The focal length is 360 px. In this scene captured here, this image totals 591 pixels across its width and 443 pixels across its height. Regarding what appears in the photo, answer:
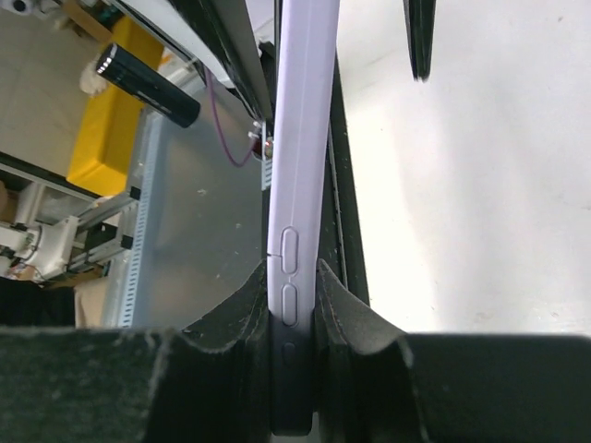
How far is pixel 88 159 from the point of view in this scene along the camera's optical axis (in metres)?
2.059

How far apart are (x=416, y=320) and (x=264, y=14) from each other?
26.52 inches

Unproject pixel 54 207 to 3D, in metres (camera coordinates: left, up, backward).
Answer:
(1.583, 0.110, -2.328)

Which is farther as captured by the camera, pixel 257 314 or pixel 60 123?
pixel 60 123

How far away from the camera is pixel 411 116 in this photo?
18.30 inches

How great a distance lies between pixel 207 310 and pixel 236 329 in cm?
52.1

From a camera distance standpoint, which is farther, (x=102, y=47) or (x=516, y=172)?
(x=102, y=47)

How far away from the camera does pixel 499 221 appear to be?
1.193 feet

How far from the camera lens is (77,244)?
0.906 meters

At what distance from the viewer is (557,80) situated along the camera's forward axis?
14.79 inches

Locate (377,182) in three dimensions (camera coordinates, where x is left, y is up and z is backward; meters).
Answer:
(-0.103, 0.054, -0.463)

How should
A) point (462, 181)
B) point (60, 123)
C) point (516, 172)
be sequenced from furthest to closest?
point (60, 123) → point (462, 181) → point (516, 172)

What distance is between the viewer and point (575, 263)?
31.6cm

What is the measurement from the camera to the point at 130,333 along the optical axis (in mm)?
34

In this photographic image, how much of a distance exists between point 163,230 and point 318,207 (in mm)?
680

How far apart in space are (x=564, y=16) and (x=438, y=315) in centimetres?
35.7

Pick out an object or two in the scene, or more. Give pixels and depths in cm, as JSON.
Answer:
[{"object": "lilac phone case", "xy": [297, 185], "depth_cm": 9.4}]

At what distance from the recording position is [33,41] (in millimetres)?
2104
